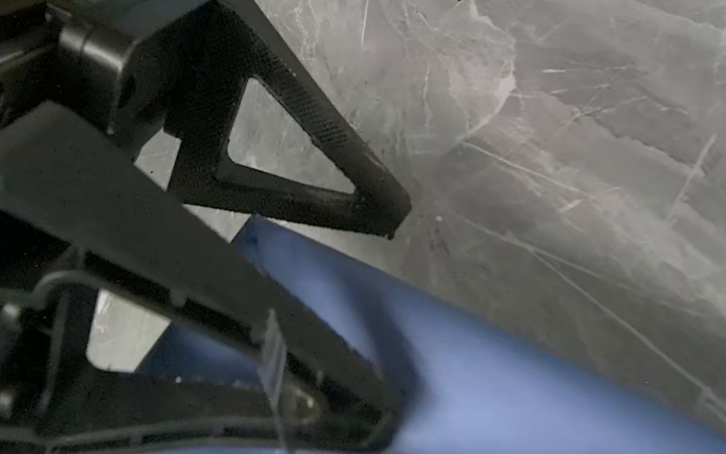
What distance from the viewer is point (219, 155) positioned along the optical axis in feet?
0.531

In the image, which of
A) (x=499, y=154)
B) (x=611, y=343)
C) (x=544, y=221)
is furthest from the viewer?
(x=499, y=154)

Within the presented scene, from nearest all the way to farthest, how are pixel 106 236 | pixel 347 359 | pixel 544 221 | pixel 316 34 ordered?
pixel 106 236, pixel 347 359, pixel 544 221, pixel 316 34

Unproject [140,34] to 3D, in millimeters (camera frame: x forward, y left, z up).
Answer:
(104, 47, 38)

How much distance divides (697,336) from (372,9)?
279 mm

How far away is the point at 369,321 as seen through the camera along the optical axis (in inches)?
4.55

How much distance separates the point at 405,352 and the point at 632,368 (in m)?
0.151

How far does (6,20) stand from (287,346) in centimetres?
7.7

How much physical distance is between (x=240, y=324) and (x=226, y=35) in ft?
0.282

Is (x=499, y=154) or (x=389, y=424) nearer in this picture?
(x=389, y=424)

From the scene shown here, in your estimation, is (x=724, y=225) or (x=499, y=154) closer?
(x=724, y=225)

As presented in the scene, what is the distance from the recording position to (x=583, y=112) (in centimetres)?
29.3

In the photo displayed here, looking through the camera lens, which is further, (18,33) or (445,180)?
(445,180)

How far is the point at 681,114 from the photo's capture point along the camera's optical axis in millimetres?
277

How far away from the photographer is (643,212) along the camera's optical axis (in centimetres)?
25.6

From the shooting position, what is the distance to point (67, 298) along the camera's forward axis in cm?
9.0

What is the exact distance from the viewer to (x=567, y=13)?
333mm

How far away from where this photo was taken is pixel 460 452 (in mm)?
98

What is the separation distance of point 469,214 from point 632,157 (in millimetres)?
79

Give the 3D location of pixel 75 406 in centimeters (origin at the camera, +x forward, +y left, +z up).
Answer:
(9.8, 5.5, -3.2)

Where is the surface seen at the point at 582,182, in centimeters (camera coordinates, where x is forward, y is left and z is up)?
(27.2, -10.4, 2.1)

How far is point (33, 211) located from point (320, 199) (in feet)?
0.330

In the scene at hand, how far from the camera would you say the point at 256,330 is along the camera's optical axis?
3.50 inches
